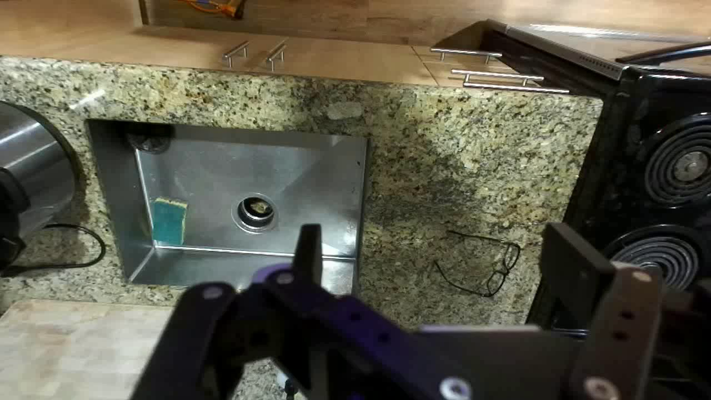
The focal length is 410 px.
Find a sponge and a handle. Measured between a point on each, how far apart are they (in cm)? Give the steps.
Sponge: at (169, 207), depth ≈ 97.8 cm
Handle: at (690, 50), depth ≈ 64.9 cm
Gap across the image ≈ 101.4 cm
Depth gap = 97.8 - 64.9 = 32.9 cm
Straight-line distance = √(gap across the image² + depth gap²) = √(101.4² + 32.9²) = 106.6 cm
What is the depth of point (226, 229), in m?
1.01
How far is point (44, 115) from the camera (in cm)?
72.0
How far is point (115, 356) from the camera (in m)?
0.82
